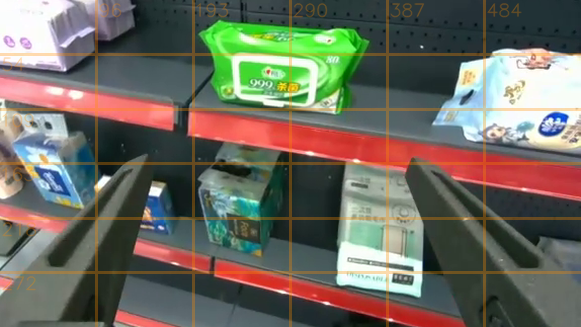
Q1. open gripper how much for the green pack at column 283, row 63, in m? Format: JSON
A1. {"result_m": 0.11}

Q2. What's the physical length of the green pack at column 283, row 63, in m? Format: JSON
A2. {"result_m": 0.19}

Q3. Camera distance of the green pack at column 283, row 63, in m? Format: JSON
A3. {"result_m": 0.43}

